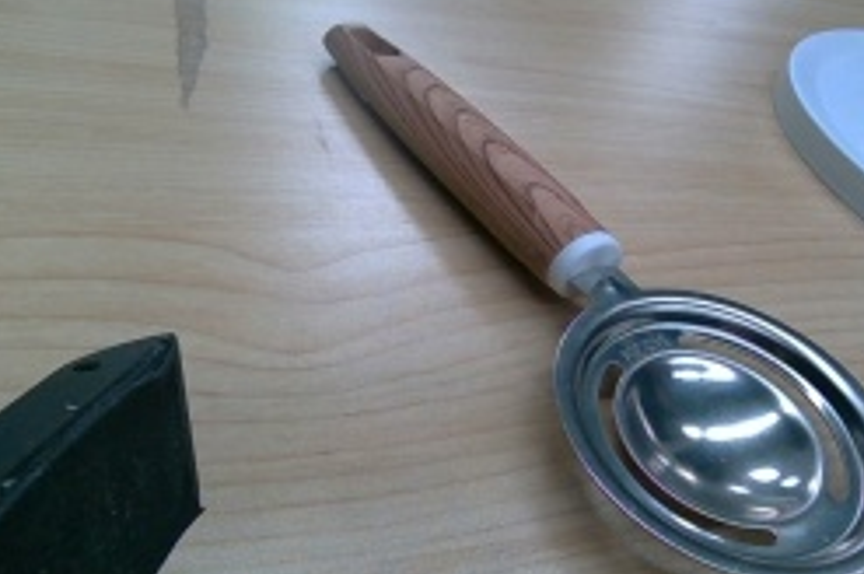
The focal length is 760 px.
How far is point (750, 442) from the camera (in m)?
0.149
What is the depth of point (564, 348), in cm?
15.4
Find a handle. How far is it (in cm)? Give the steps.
Location: (522, 204)
Edge pixels: (442, 178), (494, 126)
Size in pixels = √((494 − 442)² + (178 − 126)²) = 74 px
True size ≈ 1.8 cm
Distance from the camera = focal length × true size / size in pixels = 760 × 1.8 / 74 = 18.5 cm
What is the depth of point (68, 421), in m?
0.068
